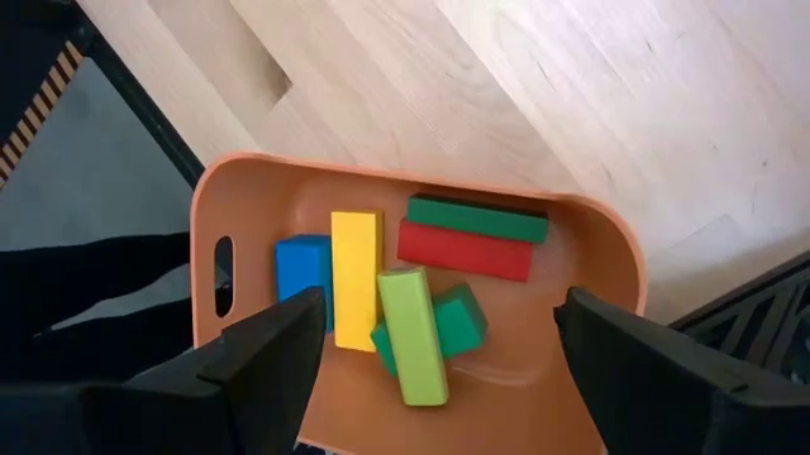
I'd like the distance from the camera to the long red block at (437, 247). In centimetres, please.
It's about 23.3 centimetres away.
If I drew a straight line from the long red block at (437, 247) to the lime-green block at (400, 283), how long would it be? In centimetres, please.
Looks like 3.2 centimetres.
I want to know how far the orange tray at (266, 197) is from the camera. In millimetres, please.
Close to 241 millimetres.
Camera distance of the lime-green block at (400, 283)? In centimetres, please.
Roughly 21.6 centimetres.
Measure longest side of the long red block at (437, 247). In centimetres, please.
Around 7.4 centimetres, longest side.
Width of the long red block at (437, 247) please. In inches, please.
About 0.9 inches, judging by the image.
